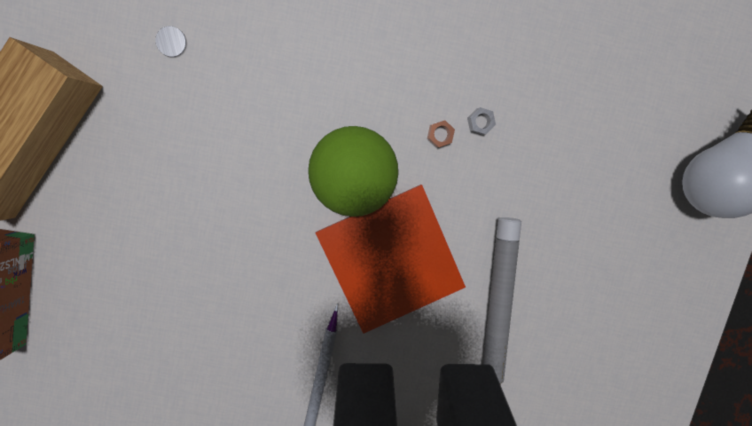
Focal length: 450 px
Tell me the up/down offset of the block at (35, 116) relative to the end effector's line of sight in the wrist image.
On the wrist cam picture, the block at (35, 116) is away from where the fingers aim, vertically, by 2.9 centimetres up.
Tell me the up/down offset of the coin relative to the end effector's line of sight in the wrist image.
On the wrist cam picture, the coin is away from where the fingers aim, vertically, by 7.1 centimetres up.
Tell me the up/down offset of the nut at (449, 133) relative to the end effector's line of sight in the wrist image.
On the wrist cam picture, the nut at (449, 133) is away from where the fingers aim, vertically, by 1.2 centimetres up.
Tell me the up/down offset of the nut at (488, 116) relative to the end effector's line of sight in the wrist image.
On the wrist cam picture, the nut at (488, 116) is away from where the fingers aim, vertically, by 2.3 centimetres up.
Is the pen at (322, 370) less than 50 centimetres from where the fingers end?
yes
how much further does the gripper need to advance to be level with the block at (35, 116)
Moving straight along its axis, the tool tip reaches the level of the block at (35, 116) after 19.4 centimetres.
